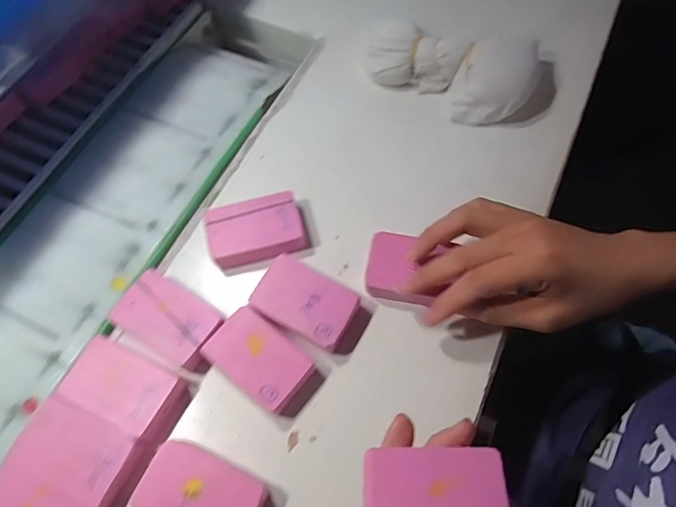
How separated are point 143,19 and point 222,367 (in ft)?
1.255

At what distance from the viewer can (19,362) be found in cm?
34.2

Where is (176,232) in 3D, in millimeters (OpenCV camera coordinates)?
(-127, -17, 384)

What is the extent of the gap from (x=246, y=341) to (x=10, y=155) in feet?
0.947

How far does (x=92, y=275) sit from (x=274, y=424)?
0.179m

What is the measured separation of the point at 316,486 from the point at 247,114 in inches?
12.24

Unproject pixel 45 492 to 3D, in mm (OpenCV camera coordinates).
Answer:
(-175, 144, 294)

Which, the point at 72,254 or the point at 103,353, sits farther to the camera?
the point at 72,254

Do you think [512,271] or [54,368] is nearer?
[512,271]

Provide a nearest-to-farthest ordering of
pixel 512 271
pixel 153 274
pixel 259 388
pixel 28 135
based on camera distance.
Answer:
pixel 512 271, pixel 259 388, pixel 153 274, pixel 28 135

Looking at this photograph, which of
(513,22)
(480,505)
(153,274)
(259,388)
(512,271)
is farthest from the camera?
(513,22)

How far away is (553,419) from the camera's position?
1.255 ft

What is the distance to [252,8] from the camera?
19.92 inches

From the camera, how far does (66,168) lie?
41.8cm

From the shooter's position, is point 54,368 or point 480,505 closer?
point 480,505

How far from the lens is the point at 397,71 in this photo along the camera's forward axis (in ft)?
1.377

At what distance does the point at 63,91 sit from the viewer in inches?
18.31

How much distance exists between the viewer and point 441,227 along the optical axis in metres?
0.312

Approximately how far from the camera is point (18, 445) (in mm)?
307

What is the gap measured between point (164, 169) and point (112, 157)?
0.049 meters

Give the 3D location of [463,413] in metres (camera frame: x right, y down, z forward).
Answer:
(0.086, 0.109, 0.313)

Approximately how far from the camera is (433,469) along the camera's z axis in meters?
0.224

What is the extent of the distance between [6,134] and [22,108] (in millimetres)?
27
